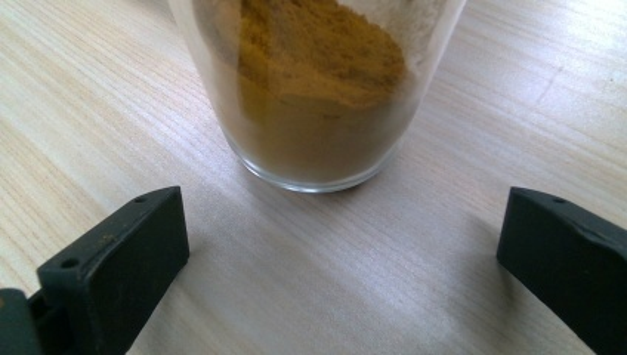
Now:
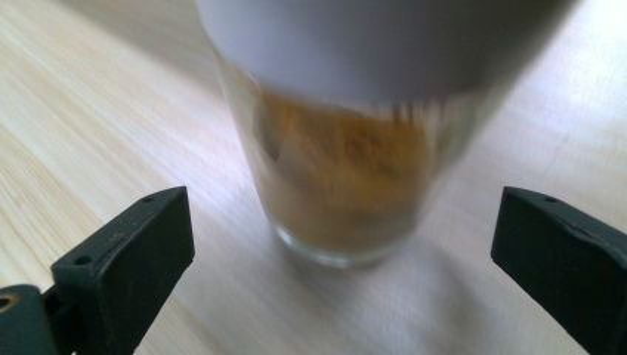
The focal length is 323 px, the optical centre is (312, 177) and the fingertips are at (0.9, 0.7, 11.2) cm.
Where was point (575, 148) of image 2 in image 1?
[571, 79]
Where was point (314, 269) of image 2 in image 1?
[282, 202]
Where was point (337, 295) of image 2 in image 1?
[308, 228]
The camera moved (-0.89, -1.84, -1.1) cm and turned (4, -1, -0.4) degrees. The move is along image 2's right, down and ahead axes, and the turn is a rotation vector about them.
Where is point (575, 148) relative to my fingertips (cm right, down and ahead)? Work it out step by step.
Same point in image 1: (571, 79)
Lens distortion: small
Corrected for the turn = (571, 79) rotated by (-4, 1, 0.4) degrees = (576, 104)
Disparity in y = 104 − 148 = -44 px
Pixels from centre = 104 − 177 = -73 px
Depth = (focal length × move down − pixels from centre × move ahead) / disparity = (323 × (-1.84) − (-73) × (-1.1)) / (-44) = (-594.32 − 80.3) / (-44) = -674.62 / (-44) = 15.3 cm
Right of the camera = (x − centre x) × depth / focal length = (575 − 312) × 15.3 / 323 = 12.5 cm
Down from the camera = (y − centre y) × depth / focal length = (148 − 177) × 15.3 / 323 = -1.4 cm
Offset = (right, down, depth) − fingertips = (12.5, -1.4, 15.3) − (0.9, 0.7, 11.2) = (11.6, -2.1, 4.1) cm
If I closed now, would that point be between the fingertips? no
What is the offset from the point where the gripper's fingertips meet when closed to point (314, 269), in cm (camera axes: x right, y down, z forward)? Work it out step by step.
Same point in image 1: (282, 202)
Lens distortion: small
Corrected for the turn = (282, 202) rotated by (-4, 1, 0.4) degrees = (287, 225)
Disparity in y = 225 − 269 = -44 px
Pixels from centre = 225 − 177 = 48 px
Depth = (focal length × move down − pixels from centre × move ahead) / disparity = (323 × (-1.84) − 48 × (-1.1)) / (-44) = (-594.32 − (-52.8)) / (-44) = -541.52 / (-44) = 12.3 cm
Right of the camera = (x − centre x) × depth / focal length = (314 − 312) × 12.3 / 323 = 0.1 cm
Down from the camera = (y − centre y) × depth / focal length = (269 − 177) × 12.3 / 323 = 3.5 cm
Offset = (right, down, depth) − fingertips = (0.1, 3.5, 12.3) − (0.9, 0.7, 11.2) = (-0.8, 2.8, 1.1) cm
If I closed now, would that point be between the fingertips? no
